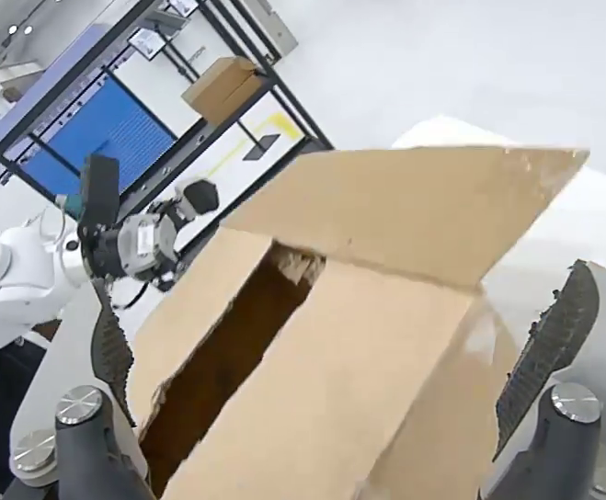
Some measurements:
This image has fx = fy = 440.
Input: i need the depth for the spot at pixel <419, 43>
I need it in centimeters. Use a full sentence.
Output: In camera coordinates, the spot at pixel <419, 43> has a depth of 249.6 cm.
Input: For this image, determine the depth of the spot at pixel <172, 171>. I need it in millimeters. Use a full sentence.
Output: Along the camera's viewing axis, the spot at pixel <172, 171> is 1526 mm out.
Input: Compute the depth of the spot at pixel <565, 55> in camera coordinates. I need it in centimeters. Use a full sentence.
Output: The spot at pixel <565, 55> lies at roughly 156.7 cm from the camera.
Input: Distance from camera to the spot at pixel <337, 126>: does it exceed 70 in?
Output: Yes
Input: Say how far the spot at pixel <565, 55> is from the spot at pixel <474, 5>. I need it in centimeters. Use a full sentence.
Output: A string stretched from the spot at pixel <565, 55> to the spot at pixel <474, 5> would measure 100.4 cm.
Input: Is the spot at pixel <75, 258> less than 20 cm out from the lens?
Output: No
